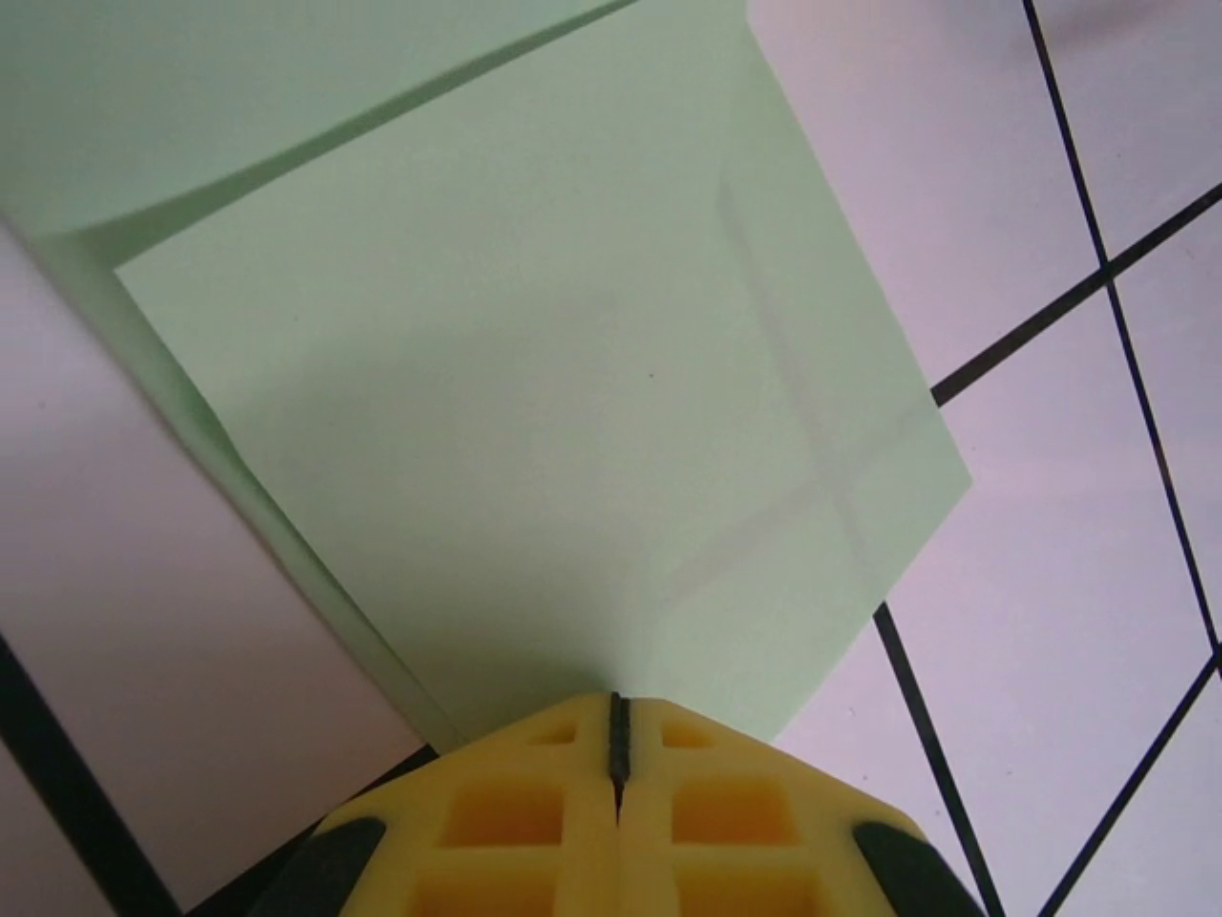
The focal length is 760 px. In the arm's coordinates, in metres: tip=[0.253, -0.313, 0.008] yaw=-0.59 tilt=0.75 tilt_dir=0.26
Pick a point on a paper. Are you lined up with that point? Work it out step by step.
Paper: pixel (554, 352)
Where the gripper would land, going straight down: (605, 731)
Offset right in the image ~ -0.008 m
Offset up in the image ~ 0.049 m
Image right, in the arm's axes = (cos(yaw), sin(yaw)) = (cos(-0.59), sin(-0.59)) = (0.831, -0.556)
Image up, in the arm's axes = (-sin(yaw), cos(yaw)) = (0.556, 0.831)
Move = offset right * image right + offset up * image up = -0.008 * (0.831, -0.556) + 0.049 * (0.556, 0.831) = (0.021, 0.045) m
Goal = tip + move = (0.253, -0.313) + (0.021, 0.045) = (0.274, -0.268) m
Distance to move = sqrt(0.021**2 + 0.045**2) = 0.050 m
Lined up (within 0.02 m)? 0.050 >= 0.02, so no
